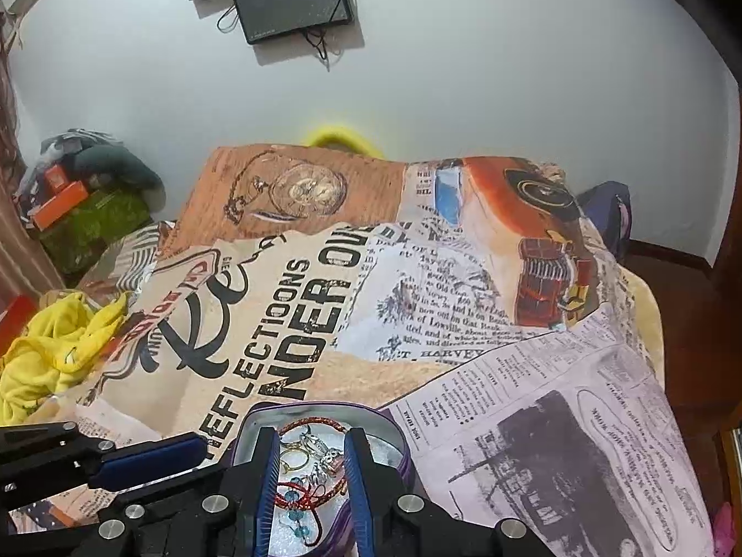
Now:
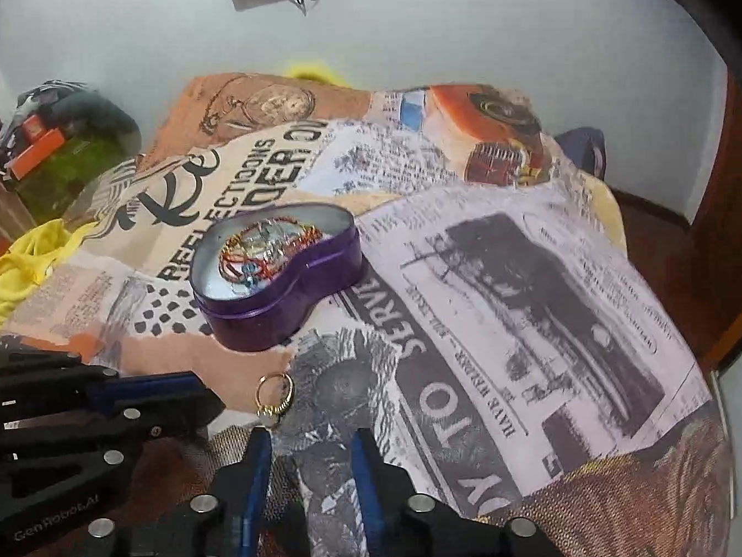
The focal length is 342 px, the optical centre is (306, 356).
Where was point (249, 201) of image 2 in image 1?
[283, 354]
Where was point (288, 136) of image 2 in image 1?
[323, 258]
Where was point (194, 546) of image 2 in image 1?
on the gripper
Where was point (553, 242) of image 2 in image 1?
[603, 429]
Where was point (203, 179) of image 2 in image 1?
[231, 309]
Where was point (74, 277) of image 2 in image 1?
hidden
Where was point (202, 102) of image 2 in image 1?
[227, 181]
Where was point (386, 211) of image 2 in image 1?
[435, 392]
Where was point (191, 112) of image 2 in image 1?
[214, 191]
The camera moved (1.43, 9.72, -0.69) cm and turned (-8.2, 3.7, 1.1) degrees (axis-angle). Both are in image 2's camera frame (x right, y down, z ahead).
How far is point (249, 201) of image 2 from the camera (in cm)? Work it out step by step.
Same point in image 1: (283, 354)
Lens distortion: too large to triangulate
Estimated depth ≈ 28.0 cm
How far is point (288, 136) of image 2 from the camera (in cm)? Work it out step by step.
Same point in image 1: (323, 258)
Lens distortion: too large to triangulate
Estimated depth ≈ 31.9 cm
